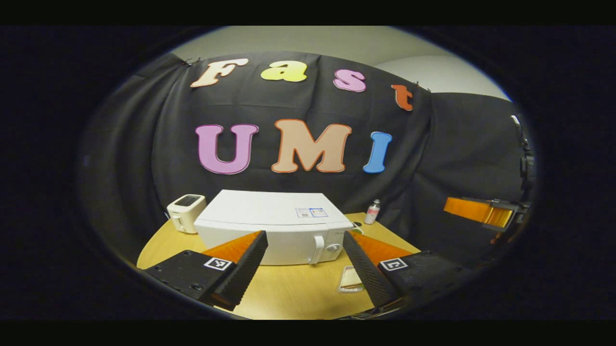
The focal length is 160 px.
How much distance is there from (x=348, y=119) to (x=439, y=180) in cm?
65.1

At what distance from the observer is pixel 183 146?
55.5 cm

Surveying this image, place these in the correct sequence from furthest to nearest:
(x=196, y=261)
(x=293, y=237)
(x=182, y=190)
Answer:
(x=182, y=190), (x=293, y=237), (x=196, y=261)

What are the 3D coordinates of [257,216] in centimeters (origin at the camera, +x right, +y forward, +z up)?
(-13.2, 37.2, -12.3)

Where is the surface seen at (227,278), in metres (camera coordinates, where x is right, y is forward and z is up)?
(-0.048, 0.061, -0.069)

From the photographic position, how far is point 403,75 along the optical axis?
655mm

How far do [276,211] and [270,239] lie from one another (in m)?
0.099

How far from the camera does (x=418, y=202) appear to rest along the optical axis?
745mm

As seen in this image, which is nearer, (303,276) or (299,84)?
(303,276)

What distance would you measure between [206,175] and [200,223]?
1.377ft

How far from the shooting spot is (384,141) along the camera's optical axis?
0.718 metres

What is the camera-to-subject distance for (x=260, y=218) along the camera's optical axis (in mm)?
364

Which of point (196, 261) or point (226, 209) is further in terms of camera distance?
point (226, 209)

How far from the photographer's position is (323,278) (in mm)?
376

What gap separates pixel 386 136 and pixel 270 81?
2.160 feet

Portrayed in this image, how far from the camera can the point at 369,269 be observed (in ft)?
0.262

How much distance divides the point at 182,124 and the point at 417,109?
1298 mm

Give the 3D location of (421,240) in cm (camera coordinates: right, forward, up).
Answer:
(72.9, 70.7, -47.5)

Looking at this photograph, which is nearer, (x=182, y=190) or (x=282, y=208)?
(x=282, y=208)

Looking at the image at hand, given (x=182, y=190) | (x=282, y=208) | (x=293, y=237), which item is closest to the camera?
(x=293, y=237)

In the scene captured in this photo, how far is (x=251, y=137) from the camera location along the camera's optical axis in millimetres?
614

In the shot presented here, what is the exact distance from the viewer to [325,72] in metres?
0.620

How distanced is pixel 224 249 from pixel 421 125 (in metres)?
1.064
